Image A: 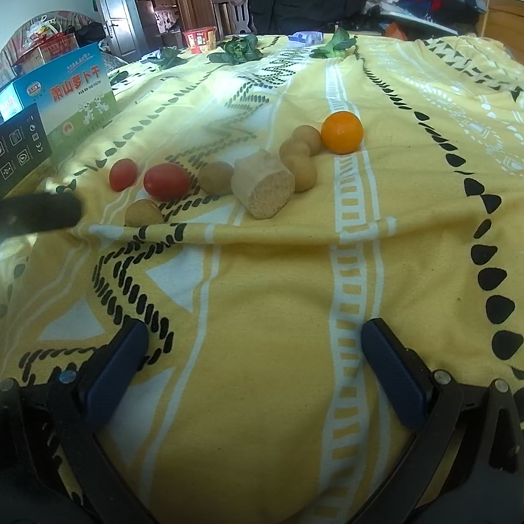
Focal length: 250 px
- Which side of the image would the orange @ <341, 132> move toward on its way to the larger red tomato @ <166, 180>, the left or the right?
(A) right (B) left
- (B)
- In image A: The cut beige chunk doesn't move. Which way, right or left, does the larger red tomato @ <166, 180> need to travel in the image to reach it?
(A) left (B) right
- (B)
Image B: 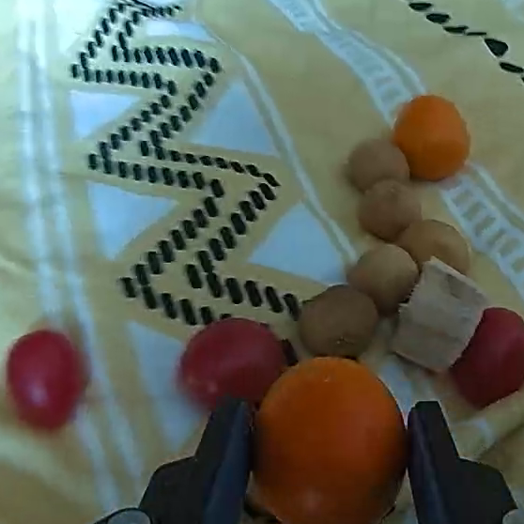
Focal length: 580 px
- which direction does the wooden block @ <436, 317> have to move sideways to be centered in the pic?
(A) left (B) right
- (A)
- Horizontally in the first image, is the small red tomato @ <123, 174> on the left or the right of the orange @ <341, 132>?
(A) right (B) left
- (B)
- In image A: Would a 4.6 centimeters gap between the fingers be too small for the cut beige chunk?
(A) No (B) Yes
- (A)
